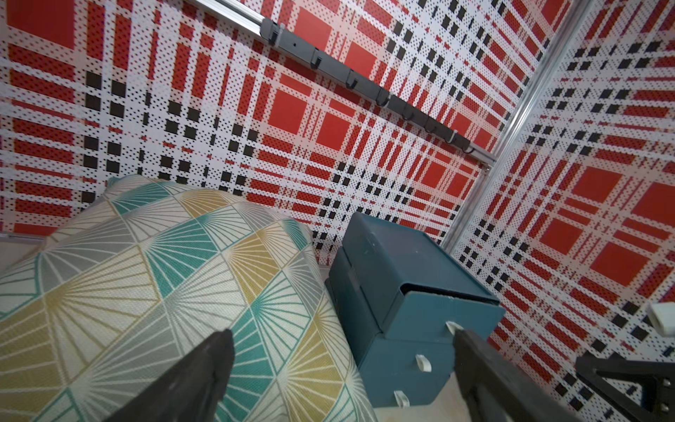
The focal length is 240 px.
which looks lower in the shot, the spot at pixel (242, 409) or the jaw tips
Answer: the spot at pixel (242, 409)
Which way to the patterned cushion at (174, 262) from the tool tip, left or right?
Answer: left
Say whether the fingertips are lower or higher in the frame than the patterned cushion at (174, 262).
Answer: lower
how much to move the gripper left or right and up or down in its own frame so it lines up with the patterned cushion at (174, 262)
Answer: 18.1 cm to the left / 7.8 cm down
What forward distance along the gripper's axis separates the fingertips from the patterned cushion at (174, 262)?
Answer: about 14.3 cm
